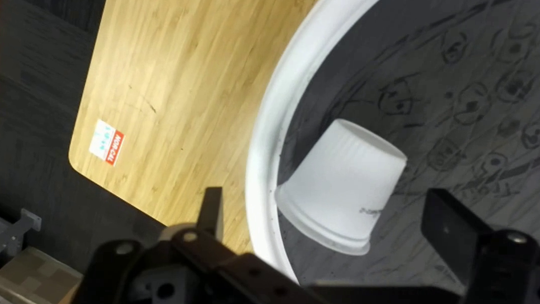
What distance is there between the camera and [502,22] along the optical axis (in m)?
0.146

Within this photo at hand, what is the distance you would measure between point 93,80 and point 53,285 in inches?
70.32

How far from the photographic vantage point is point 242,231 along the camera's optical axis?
1.456 feet

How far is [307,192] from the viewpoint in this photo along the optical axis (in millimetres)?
154

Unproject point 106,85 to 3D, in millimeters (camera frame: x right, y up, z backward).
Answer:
(-182, 73, -405)

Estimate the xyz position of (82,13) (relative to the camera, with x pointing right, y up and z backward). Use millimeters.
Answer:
(-639, 471, -1248)

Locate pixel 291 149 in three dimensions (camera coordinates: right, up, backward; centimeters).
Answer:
(1.0, 0.1, -18.4)

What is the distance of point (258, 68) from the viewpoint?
356 millimetres

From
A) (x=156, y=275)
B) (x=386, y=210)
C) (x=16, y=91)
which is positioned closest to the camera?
(x=156, y=275)

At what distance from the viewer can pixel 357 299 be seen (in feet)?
0.299

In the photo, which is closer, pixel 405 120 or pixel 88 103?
pixel 405 120

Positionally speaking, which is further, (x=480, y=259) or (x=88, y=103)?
(x=88, y=103)

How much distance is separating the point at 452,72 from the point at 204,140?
0.945 feet

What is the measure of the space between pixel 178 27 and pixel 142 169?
17.8 cm

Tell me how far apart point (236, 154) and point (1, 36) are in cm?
143.2

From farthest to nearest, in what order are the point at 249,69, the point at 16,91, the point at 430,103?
the point at 16,91 > the point at 249,69 > the point at 430,103

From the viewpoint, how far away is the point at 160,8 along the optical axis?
13.95 inches

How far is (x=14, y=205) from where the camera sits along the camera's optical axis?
1.752 m

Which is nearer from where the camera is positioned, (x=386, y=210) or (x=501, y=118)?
(x=501, y=118)

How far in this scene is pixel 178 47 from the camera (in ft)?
1.200

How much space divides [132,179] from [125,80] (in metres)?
0.126

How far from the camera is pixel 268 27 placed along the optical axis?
0.338 metres

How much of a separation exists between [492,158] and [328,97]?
78 mm
